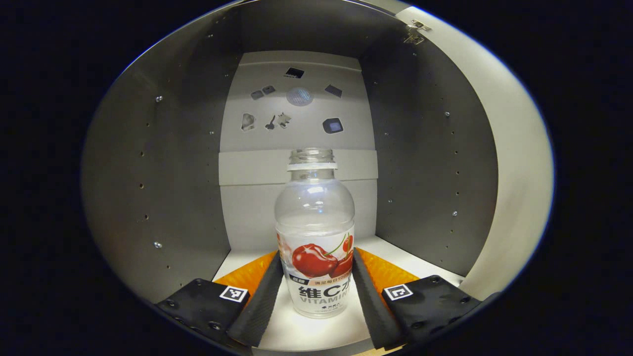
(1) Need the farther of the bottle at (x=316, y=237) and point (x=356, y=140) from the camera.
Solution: Point (x=356, y=140).
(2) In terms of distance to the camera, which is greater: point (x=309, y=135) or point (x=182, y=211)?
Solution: Point (x=309, y=135).
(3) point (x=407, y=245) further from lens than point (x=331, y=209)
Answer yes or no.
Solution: Yes.
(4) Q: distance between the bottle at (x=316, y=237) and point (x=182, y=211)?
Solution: 177 mm.
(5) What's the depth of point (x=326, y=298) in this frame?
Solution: 101 mm.
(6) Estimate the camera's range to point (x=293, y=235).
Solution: 100 mm.
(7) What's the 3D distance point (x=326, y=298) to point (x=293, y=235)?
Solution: 79 mm.
